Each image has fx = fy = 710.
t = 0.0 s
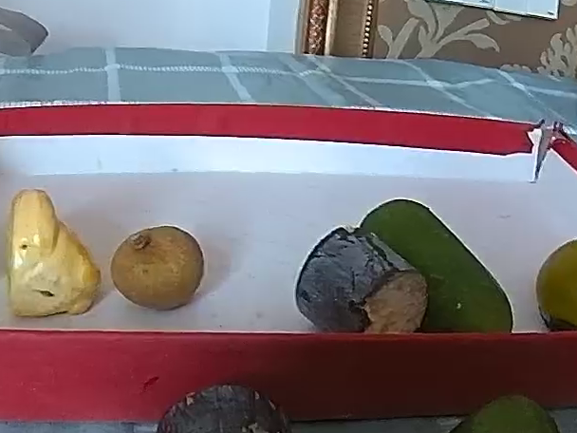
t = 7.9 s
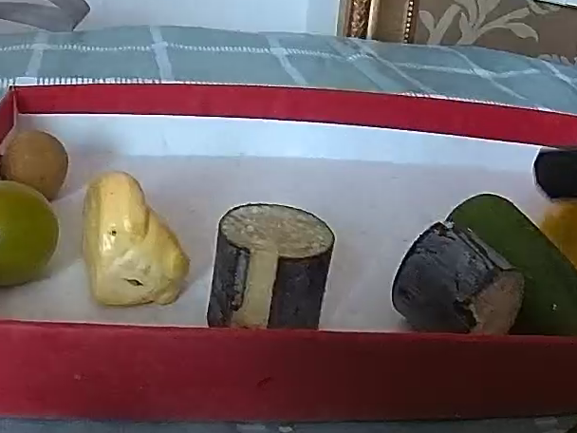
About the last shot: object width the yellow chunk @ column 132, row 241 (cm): 2.9
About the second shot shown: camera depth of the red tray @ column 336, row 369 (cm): 17.7
